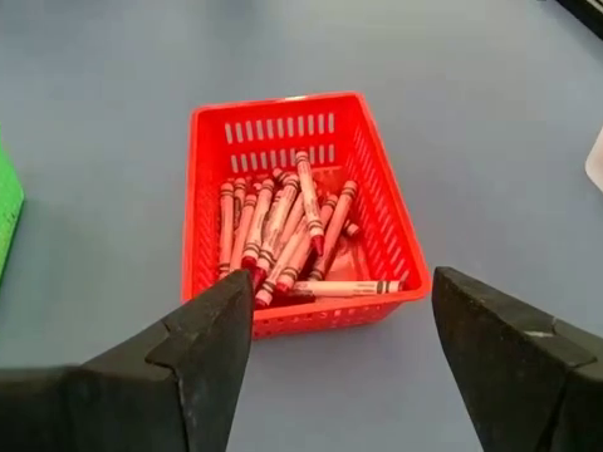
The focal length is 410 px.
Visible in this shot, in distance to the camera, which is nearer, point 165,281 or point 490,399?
point 490,399

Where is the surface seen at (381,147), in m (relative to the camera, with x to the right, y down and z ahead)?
(0.047, -0.046, 0.238)

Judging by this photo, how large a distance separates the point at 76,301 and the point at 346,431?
17.5cm

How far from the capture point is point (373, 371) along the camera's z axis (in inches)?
8.61

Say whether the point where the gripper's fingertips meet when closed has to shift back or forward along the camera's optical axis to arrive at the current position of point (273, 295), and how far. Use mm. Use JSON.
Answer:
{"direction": "forward", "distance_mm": 113}

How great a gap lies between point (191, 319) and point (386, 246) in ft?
0.535

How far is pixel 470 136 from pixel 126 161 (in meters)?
0.274

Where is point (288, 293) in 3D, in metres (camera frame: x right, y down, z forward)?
(-0.007, 0.036, 0.220)

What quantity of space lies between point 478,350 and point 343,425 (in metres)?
0.144

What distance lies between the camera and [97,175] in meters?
0.311

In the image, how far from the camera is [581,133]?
0.324 metres

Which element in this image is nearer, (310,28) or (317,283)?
(317,283)

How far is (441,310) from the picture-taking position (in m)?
0.099

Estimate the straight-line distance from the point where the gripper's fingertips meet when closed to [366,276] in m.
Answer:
0.143

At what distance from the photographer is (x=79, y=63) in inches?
15.96

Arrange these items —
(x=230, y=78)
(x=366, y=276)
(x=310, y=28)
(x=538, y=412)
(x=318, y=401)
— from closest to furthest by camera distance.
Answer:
(x=538, y=412) < (x=318, y=401) < (x=366, y=276) < (x=230, y=78) < (x=310, y=28)

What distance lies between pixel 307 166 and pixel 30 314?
193 millimetres

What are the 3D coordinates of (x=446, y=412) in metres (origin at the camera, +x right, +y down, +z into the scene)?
(0.074, 0.095, 0.205)

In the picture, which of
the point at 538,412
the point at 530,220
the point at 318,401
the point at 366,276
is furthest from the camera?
the point at 530,220

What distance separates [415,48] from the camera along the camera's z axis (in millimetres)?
405

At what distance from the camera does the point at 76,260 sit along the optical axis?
0.265 metres

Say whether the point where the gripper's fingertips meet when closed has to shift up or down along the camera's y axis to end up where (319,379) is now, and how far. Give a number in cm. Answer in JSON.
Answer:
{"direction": "down", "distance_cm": 6.4}

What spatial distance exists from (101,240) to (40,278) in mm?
42

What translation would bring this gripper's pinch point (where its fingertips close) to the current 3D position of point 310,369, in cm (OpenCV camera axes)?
(-0.6, 5.9, 11.1)

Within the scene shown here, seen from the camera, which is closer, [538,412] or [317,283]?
[538,412]

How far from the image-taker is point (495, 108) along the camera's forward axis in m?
0.345

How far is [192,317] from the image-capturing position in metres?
0.078
